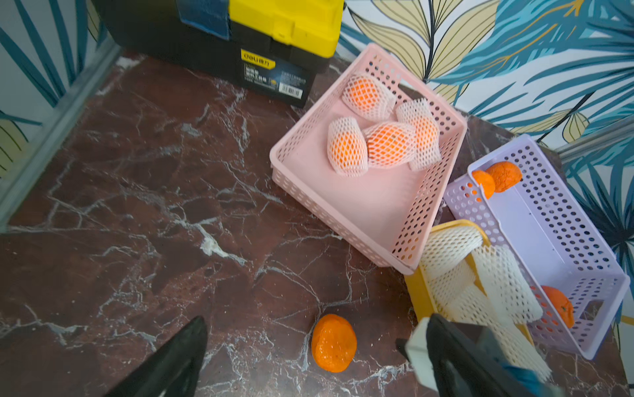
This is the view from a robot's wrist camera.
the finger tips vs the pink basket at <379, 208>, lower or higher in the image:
lower
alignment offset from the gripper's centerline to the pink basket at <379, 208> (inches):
right by 4.8, then down by 4.7
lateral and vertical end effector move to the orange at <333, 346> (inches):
right by 0.9, then down by 8.0
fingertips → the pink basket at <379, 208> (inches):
13.7
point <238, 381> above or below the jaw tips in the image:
below
